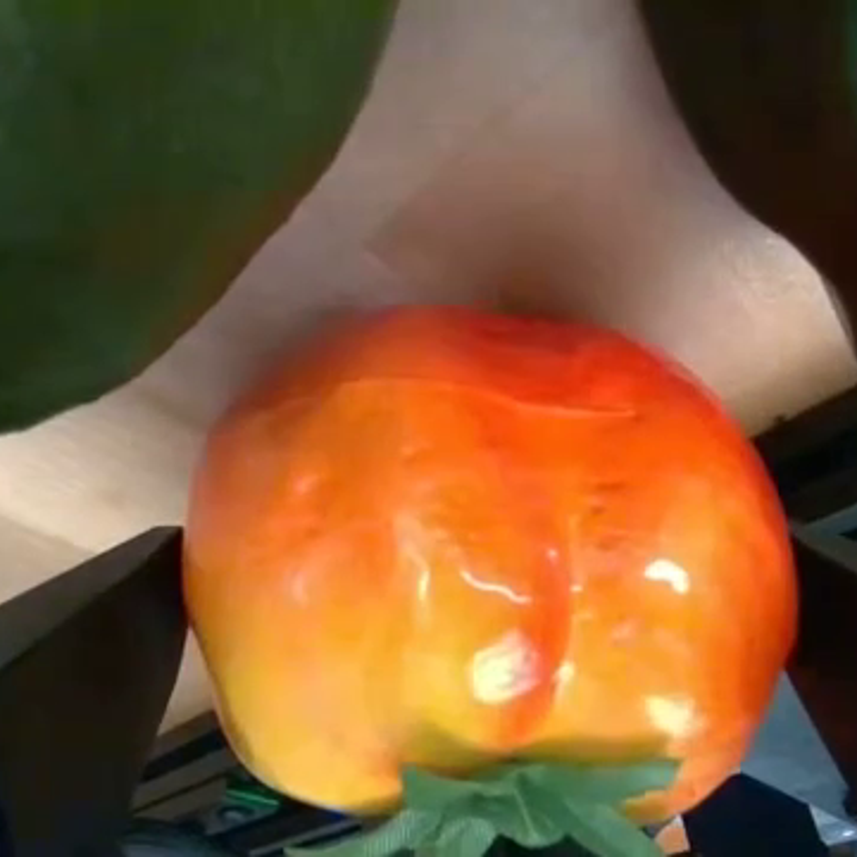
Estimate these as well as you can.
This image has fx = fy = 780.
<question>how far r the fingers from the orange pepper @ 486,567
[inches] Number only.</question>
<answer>1.4</answer>
